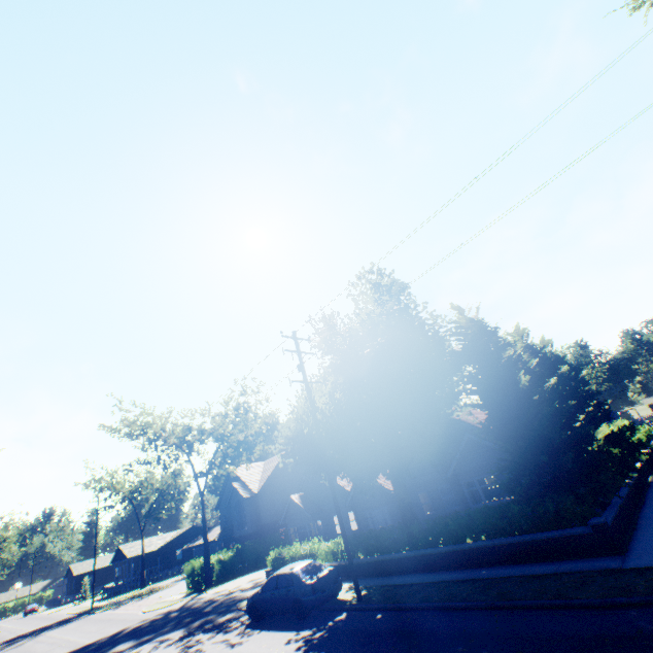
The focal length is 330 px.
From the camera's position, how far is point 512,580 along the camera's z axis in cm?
1016

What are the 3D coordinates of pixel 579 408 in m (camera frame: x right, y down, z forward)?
(15.40, 5.11, 20.10)

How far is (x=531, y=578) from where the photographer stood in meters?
9.87

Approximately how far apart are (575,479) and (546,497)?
2.18 m

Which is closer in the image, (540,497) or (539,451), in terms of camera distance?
(540,497)

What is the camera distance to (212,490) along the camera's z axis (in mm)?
76191

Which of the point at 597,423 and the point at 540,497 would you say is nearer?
the point at 540,497

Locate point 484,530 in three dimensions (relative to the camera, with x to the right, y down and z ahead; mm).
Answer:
(6216, 8116, 12934)

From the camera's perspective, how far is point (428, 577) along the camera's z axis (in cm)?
1294

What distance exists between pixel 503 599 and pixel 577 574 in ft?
7.45

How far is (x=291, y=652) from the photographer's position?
393 inches

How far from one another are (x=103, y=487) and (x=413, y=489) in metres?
49.1

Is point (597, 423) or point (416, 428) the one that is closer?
point (416, 428)

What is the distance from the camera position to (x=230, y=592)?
2299 centimetres

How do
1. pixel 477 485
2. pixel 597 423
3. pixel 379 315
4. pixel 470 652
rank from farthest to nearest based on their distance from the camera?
pixel 597 423
pixel 477 485
pixel 379 315
pixel 470 652

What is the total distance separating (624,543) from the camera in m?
10.4

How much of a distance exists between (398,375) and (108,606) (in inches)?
1791

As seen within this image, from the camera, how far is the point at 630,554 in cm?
948

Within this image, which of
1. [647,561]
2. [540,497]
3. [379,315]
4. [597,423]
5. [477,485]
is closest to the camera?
[647,561]

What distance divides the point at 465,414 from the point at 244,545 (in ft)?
86.8

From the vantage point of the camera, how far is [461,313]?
17.3m

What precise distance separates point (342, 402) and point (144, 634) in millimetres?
17451

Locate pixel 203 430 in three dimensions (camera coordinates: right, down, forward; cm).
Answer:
(-1304, 1117, 3480)
